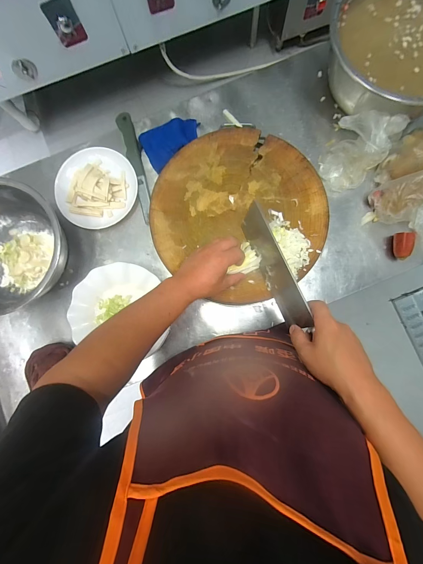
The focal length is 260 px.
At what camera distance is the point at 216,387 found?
0.994 feet

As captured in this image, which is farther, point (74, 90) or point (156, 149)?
point (74, 90)

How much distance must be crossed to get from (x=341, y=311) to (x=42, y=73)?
1.79 meters

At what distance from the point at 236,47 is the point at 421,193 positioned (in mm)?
1524

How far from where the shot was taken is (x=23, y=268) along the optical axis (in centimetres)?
59.8

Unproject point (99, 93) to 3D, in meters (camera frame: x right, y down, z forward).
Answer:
(-0.659, -1.109, 1.549)

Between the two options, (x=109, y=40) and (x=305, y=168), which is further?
(x=109, y=40)

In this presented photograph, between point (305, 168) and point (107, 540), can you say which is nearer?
point (107, 540)

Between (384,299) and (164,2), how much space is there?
1.65 meters

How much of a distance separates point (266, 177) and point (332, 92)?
308 millimetres

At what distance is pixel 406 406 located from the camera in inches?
56.18

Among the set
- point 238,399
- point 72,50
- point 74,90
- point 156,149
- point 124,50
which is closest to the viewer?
point 238,399

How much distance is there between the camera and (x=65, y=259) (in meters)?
0.61

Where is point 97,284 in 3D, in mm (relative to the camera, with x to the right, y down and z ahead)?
(-256, 6, 590)

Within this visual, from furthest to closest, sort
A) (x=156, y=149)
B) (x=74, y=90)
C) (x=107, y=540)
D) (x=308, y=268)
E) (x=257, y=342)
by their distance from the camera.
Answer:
1. (x=74, y=90)
2. (x=156, y=149)
3. (x=308, y=268)
4. (x=257, y=342)
5. (x=107, y=540)

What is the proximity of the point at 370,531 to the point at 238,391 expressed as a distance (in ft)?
0.48

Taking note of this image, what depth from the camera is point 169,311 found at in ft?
1.39

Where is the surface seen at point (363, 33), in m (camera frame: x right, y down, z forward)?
(0.344, -0.560, 0.594)

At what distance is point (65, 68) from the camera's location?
1.10 m

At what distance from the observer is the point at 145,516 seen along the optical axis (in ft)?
0.59

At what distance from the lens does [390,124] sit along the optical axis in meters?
0.54

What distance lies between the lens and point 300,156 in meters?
0.55

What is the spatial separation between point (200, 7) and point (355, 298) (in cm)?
151.6
